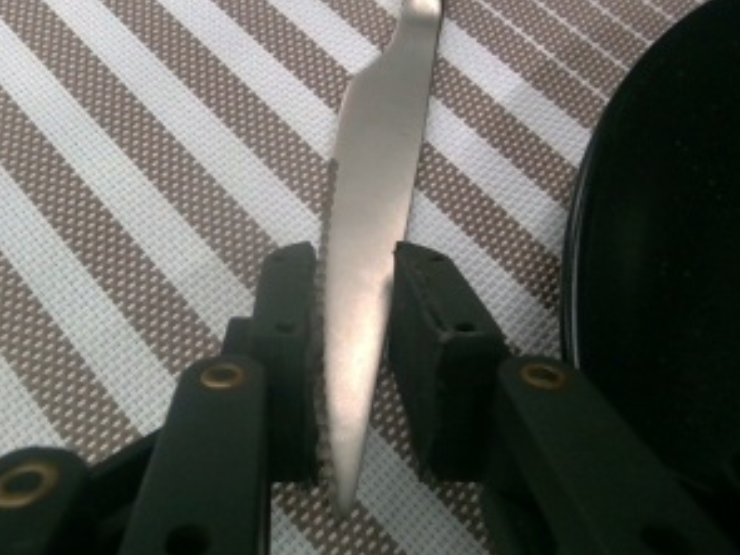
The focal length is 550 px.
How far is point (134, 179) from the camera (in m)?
0.12
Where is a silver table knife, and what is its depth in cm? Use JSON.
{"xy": [387, 94], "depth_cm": 13.4}
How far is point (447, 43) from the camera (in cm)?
14.4
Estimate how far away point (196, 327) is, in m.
0.11
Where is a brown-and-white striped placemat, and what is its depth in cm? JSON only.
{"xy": [51, 136], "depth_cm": 12.6}
